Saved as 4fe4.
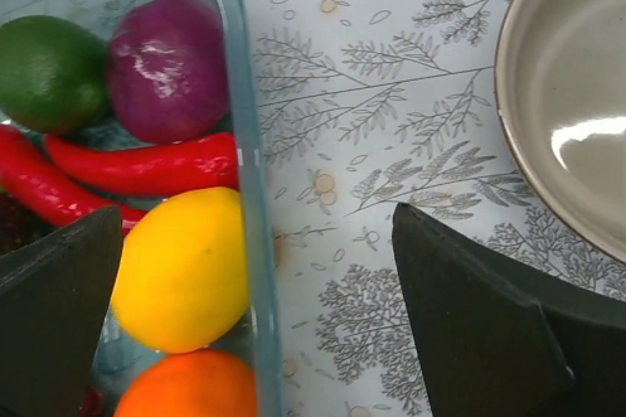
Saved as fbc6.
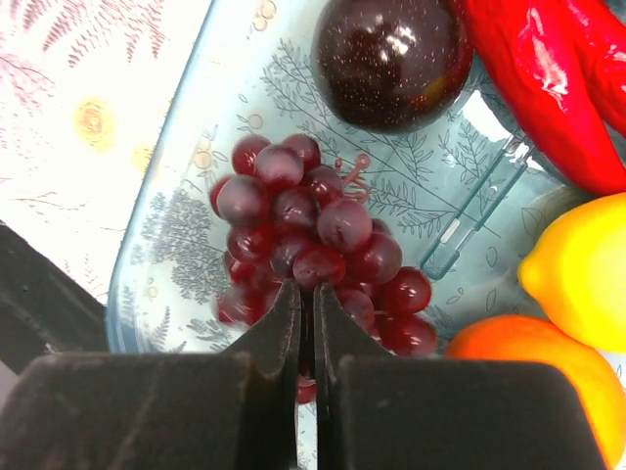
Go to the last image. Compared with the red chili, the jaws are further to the left in the image.
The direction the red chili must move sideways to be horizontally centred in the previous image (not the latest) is right.
